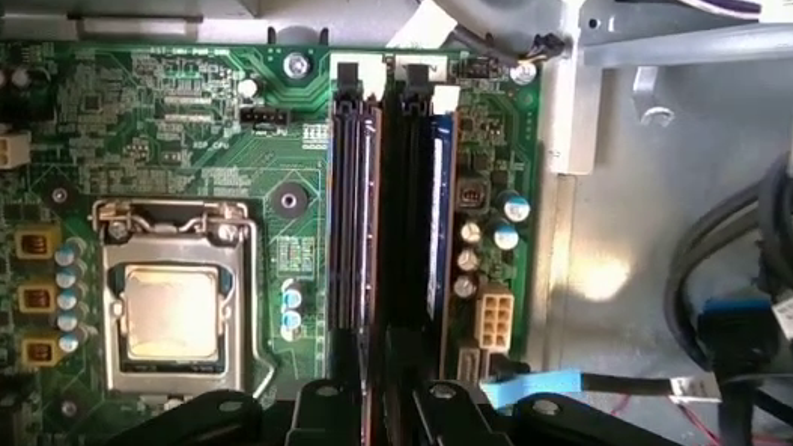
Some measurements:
To crop this photo so the white connector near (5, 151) stays in but the square silver chip near (169, 324) is cut off, which side should I trim from, left or right? Right.
Which way do you tap the white connector, left or right in this view, to close the gap between it and the square silver chip near (169, 324)? Right.
Which of the square silver chip near (169, 324) or the white connector has the larger y coordinate if y increases downward in the image? The square silver chip.
